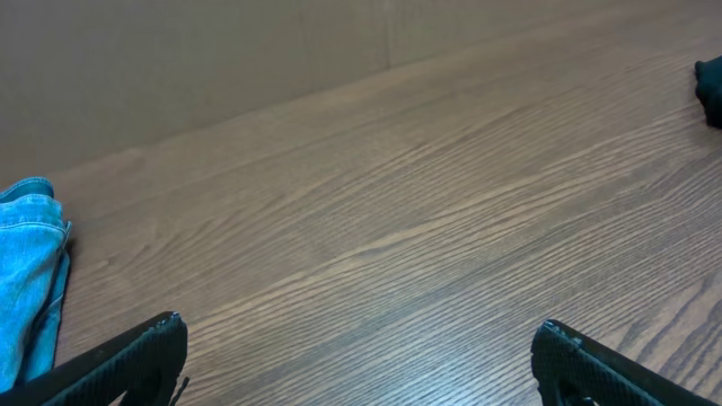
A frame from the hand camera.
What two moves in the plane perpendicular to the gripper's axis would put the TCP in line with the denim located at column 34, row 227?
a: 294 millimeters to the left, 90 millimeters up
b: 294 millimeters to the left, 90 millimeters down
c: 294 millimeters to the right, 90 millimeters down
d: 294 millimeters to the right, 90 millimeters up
b
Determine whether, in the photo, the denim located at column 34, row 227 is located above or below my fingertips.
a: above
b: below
a
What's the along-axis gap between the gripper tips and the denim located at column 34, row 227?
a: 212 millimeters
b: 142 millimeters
a
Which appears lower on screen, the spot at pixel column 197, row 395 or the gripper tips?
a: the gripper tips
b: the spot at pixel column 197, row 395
b
